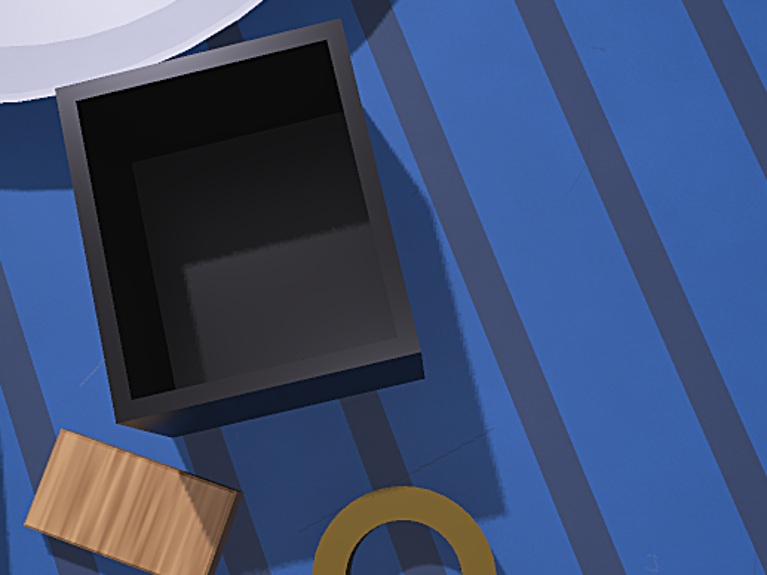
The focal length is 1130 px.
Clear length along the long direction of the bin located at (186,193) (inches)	3.2
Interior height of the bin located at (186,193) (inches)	2.2
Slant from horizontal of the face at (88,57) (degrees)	41
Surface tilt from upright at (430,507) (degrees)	90
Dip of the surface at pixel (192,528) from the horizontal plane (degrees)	0
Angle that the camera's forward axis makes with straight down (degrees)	11
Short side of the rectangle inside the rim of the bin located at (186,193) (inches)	2.7
